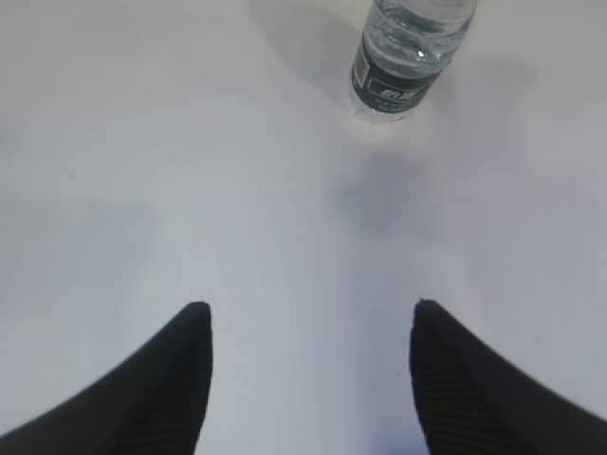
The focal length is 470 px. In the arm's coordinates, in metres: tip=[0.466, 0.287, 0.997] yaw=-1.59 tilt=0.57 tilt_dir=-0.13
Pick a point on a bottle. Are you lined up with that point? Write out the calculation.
Bottle: at (412, 37)
Spot straight below the gripper: (285, 317)
Error right in the picture ≈ 0.062 m
Error up in the picture ≈ 0.150 m
Picture right, in the arm's axes = (cos(yaw), sin(yaw)) = (cos(-1.59), sin(-1.59)) = (-0.019, -1.000)
Picture up, in the arm's axes = (-sin(yaw), cos(yaw)) = (1.000, -0.019)
Move = error right × picture right + error up × picture up = 0.062 × (-0.019, -1.000) + 0.150 × (1.000, -0.019) = (0.149, -0.065) m
New position = tip + move = (0.466, 0.287) + (0.149, -0.065) = (0.615, 0.222) m
Length of the move = √(0.149² + (-0.065)²) = 0.163 m
Lined up (within 0.02 m)? 0.163 ≥ 0.02, so no
